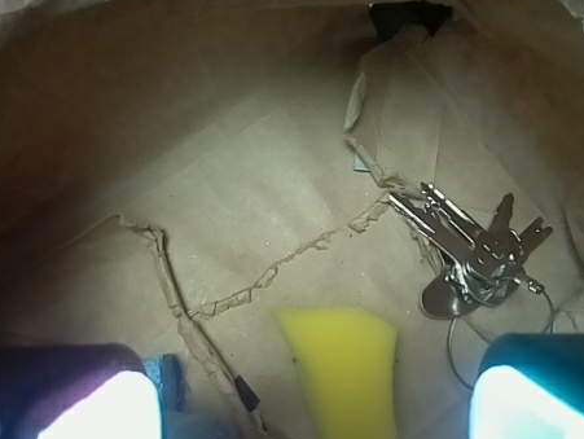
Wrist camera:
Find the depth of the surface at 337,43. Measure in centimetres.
20.9 centimetres
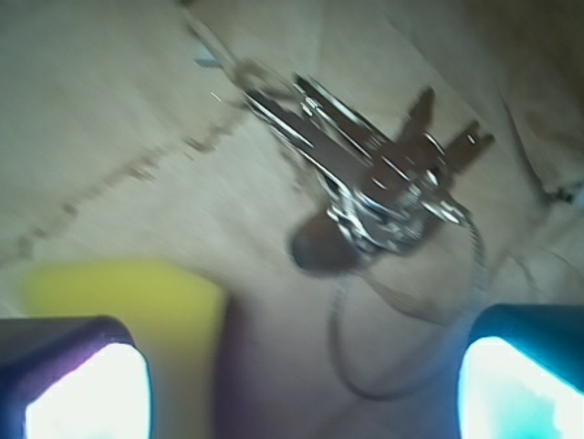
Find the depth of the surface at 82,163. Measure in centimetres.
12.6 centimetres
